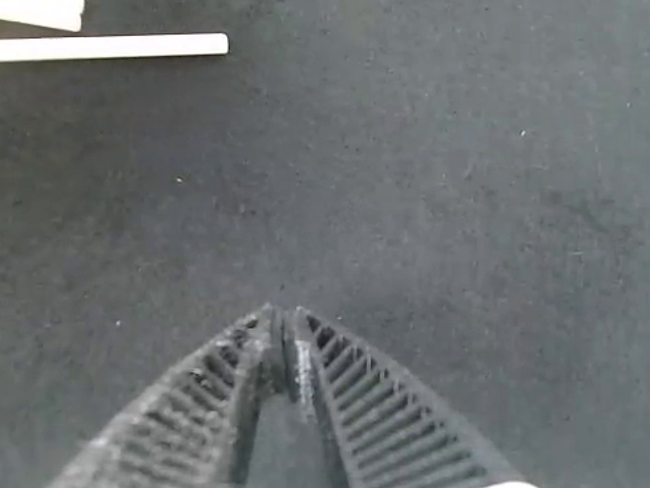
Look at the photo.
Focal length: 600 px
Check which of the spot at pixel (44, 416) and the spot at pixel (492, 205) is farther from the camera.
spot at pixel (492, 205)

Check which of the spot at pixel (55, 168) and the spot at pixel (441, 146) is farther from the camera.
spot at pixel (441, 146)

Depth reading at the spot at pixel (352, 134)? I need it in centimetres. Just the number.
18.9

